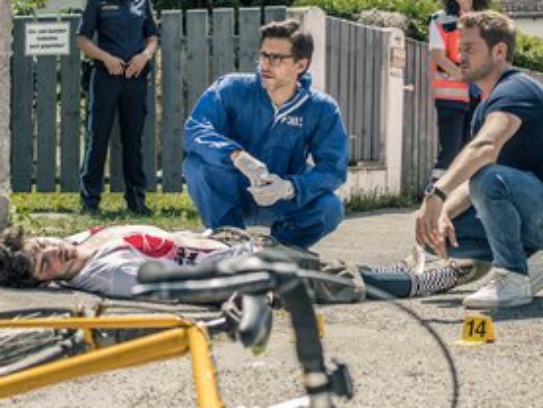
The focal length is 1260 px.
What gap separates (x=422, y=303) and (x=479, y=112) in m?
1.04

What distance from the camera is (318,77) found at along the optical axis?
11894 millimetres

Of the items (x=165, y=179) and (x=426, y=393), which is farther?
(x=165, y=179)

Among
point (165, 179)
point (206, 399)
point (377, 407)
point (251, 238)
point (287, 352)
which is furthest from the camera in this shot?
point (165, 179)

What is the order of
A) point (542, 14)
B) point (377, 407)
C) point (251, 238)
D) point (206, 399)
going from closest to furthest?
point (206, 399) → point (377, 407) → point (251, 238) → point (542, 14)

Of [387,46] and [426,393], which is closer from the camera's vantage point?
[426,393]

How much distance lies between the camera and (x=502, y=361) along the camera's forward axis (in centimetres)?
485

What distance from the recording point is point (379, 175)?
13.5 meters

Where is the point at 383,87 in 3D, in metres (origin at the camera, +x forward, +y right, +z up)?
(13.85, 1.23, 1.28)

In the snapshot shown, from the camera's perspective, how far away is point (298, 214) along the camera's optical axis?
6639 millimetres

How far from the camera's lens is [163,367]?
15.5 feet

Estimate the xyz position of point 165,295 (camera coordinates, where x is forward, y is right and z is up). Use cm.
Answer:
(219, -19, -16)

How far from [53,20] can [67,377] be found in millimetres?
9961

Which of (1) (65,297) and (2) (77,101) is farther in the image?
(2) (77,101)

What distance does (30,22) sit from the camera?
12.4 m

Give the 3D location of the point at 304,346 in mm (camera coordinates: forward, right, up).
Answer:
(2286, 61, -259)

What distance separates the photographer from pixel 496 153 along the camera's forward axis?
20.1 feet

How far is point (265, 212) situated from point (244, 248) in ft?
2.62

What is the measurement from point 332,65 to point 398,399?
27.8 feet

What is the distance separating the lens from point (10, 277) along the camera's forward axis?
6.20m

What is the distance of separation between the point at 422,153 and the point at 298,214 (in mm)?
8805

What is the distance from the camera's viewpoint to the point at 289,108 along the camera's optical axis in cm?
665

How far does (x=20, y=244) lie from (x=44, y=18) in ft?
21.6
